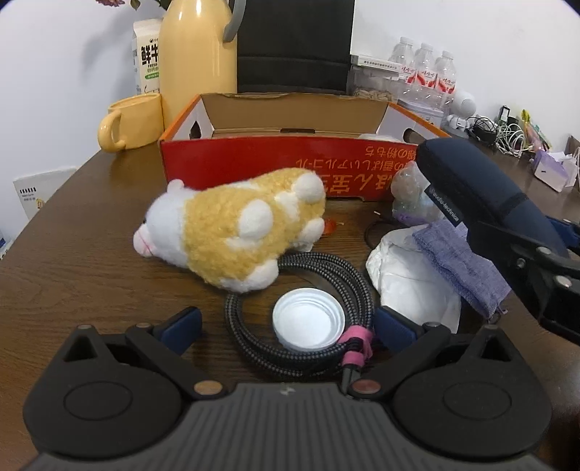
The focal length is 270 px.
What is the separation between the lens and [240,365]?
0.141 metres

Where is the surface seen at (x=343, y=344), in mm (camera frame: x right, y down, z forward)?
(29, 53, 131)

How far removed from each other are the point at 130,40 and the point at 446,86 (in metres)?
0.830

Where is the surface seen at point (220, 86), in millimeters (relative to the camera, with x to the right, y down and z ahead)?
(-111, -255, 380)

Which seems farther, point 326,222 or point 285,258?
point 326,222

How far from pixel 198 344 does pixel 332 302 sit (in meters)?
0.084

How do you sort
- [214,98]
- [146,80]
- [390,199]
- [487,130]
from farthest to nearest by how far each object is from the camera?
[487,130] > [146,80] > [214,98] > [390,199]

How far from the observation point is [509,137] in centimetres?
56.5

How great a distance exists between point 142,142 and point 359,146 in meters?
0.349

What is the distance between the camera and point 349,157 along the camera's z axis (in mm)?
234

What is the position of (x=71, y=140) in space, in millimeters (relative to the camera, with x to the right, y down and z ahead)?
(-699, -327, 616)

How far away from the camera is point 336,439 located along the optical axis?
0.042 meters

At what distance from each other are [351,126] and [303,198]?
33.9cm

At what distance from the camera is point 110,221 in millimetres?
232

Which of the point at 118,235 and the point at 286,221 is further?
the point at 118,235

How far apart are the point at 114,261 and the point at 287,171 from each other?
159 millimetres

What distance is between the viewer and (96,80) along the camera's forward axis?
1.686ft

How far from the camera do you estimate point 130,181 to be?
291mm

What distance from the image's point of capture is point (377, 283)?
0.605 ft

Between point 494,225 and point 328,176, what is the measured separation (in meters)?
0.159

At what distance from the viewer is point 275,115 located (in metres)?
0.410

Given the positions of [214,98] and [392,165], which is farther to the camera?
[214,98]

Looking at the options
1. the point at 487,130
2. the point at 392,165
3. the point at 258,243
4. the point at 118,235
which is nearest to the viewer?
the point at 258,243
